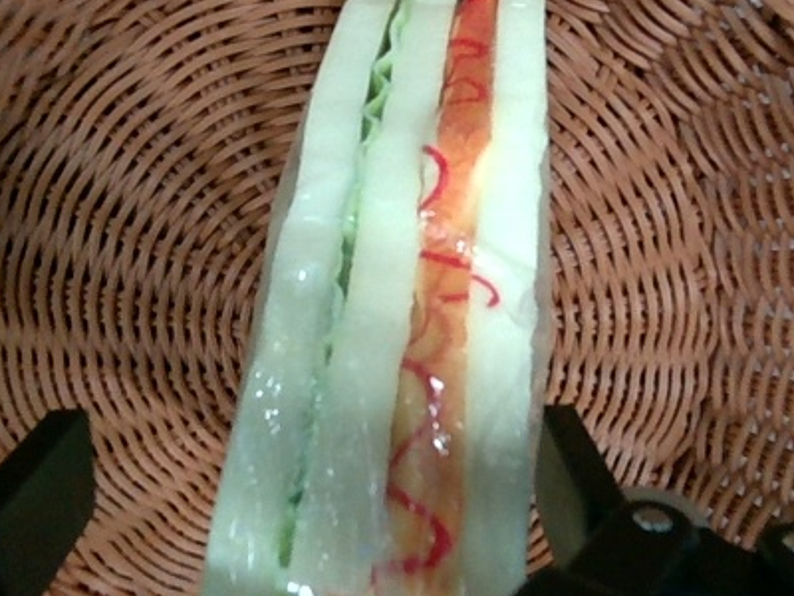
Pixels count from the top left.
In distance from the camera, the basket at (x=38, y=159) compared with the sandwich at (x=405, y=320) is farther.
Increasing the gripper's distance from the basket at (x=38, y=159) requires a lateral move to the right.
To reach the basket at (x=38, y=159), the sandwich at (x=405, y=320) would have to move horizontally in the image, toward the left.
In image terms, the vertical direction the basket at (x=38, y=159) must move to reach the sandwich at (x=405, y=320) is down.
